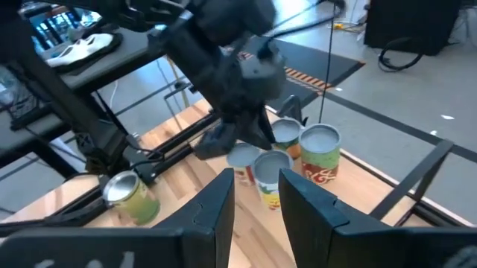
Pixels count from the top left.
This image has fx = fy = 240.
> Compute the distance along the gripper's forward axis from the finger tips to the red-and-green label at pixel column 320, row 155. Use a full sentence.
The remaining forward travel before the fingers are even with the red-and-green label at pixel column 320, row 155 is 23.8 centimeters.
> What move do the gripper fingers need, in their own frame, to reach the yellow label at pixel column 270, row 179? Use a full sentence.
In the tool frame, the yellow label at pixel column 270, row 179 is offset from the fingertips by 3.9 centimeters right, 13.0 centimeters down and 21.7 centimeters forward.
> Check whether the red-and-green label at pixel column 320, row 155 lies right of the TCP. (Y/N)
Y
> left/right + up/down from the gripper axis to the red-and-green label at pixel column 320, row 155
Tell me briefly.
Shift 11.8 centimeters right and 10.2 centimeters down.
